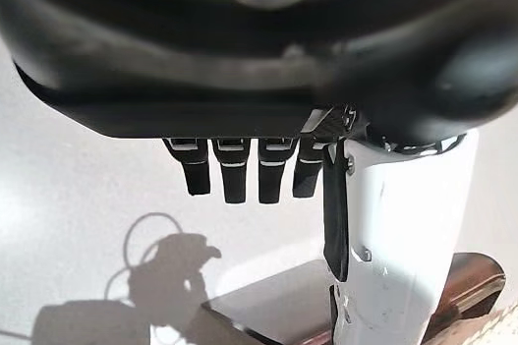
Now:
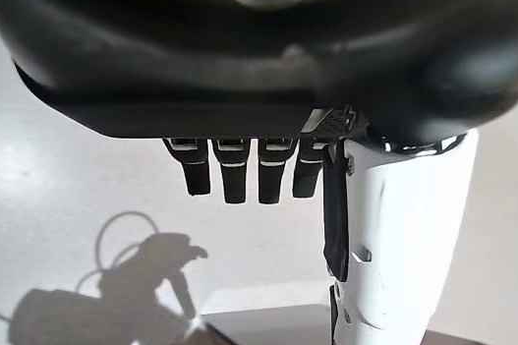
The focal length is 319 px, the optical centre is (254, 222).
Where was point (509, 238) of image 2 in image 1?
[491, 141]
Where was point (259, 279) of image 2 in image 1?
[251, 253]
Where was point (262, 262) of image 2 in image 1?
[250, 235]
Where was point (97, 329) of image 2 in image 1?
out of view
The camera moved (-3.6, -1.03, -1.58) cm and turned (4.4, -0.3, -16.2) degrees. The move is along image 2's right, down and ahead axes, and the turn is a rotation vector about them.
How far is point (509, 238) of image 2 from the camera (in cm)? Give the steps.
In image 1: (491, 141)
Lens distortion: small
With the camera's turn undone = (491, 141) rotated by (-4.4, 0.3, 16.2) degrees = (501, 235)
Disparity in x = 501 - 509 = -8 px, too small to triangulate
Estimated depth ≈ 99.9 cm
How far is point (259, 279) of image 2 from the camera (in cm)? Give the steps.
In image 1: (251, 253)
Lens distortion: small
With the camera's turn undone = (251, 253) rotated by (-4.4, 0.3, 16.2) degrees = (241, 276)
Disparity in x = 241 - 259 = -18 px
Pixels from centre = 241 - 254 = -13 px
Depth = (focal length * move right - pixels from centre * move ahead) / disparity = (319 * (-3.6) - (-13) * (-1.58)) / (-18) = (-1148.4 - 20.54) / (-18) = -1168.94 / (-18) = 64.9 cm
